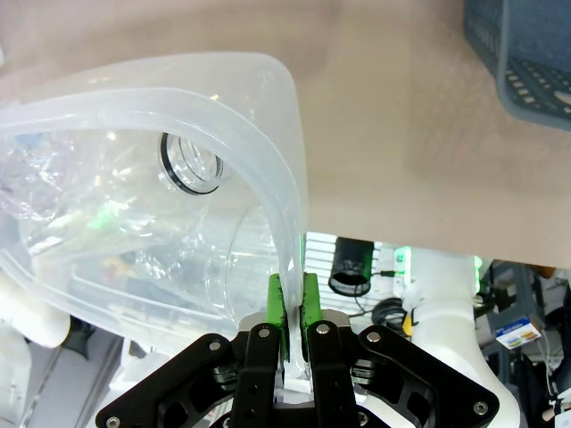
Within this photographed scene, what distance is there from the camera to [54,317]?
1.710 feet

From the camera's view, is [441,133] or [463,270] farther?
[463,270]

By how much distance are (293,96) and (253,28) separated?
78 millimetres

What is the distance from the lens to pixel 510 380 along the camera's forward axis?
67.79 inches

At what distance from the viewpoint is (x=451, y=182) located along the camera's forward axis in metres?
0.328

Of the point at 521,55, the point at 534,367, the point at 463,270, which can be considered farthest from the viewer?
the point at 534,367

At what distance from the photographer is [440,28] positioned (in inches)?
8.77

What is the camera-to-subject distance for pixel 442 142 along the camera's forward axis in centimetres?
29.9

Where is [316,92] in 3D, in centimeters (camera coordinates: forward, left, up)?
(29.7, -2.9, 12.4)

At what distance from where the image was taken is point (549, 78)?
0.605 feet

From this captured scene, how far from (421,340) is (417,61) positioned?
0.389m

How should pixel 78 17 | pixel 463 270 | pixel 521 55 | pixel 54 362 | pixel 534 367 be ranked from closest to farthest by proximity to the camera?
pixel 521 55, pixel 78 17, pixel 463 270, pixel 534 367, pixel 54 362

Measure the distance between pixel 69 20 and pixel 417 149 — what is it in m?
0.440

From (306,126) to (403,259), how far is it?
36.9 cm

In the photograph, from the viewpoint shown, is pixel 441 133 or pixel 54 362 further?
pixel 54 362

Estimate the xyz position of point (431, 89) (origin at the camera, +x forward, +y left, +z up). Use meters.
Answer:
(0.265, -0.136, 0.122)

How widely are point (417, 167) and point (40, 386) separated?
12.625 feet

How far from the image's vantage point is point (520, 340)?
1.206 m

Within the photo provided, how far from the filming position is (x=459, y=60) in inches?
9.35

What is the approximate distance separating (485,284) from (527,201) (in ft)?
1.122

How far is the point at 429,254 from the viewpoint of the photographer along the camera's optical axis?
1.718 feet

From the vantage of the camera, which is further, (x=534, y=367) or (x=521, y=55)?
(x=534, y=367)

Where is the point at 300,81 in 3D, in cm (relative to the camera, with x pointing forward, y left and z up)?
(29.3, -1.4, 13.4)
